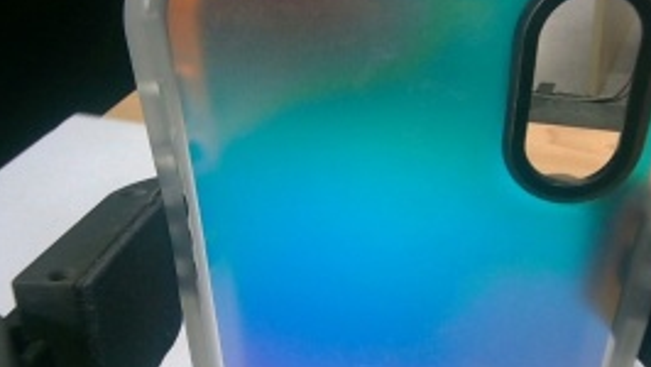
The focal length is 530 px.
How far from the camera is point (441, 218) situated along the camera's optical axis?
0.08 metres

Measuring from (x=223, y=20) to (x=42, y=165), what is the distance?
58.2cm

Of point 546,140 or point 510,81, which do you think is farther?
point 546,140

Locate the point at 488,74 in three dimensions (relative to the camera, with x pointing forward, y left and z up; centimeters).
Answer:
(7.2, -2.2, 1.5)

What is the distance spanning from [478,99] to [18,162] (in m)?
0.63

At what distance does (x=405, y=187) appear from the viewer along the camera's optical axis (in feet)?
0.26

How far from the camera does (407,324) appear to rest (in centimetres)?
8.8

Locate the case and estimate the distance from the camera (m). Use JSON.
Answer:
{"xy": [407, 267], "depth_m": 0.084}

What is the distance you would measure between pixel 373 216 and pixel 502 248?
0.068 feet

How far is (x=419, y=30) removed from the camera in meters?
0.07

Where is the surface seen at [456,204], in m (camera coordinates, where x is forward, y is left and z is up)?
(0.079, -0.020, -0.003)

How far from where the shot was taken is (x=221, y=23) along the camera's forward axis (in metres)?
0.07

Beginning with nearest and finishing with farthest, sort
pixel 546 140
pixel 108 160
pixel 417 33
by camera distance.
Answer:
pixel 417 33 < pixel 546 140 < pixel 108 160

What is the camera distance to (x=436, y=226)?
81 mm

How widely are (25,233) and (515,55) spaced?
51.5cm

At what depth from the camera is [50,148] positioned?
0.60m

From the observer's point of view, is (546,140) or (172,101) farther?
(546,140)

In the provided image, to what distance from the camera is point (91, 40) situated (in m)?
1.44
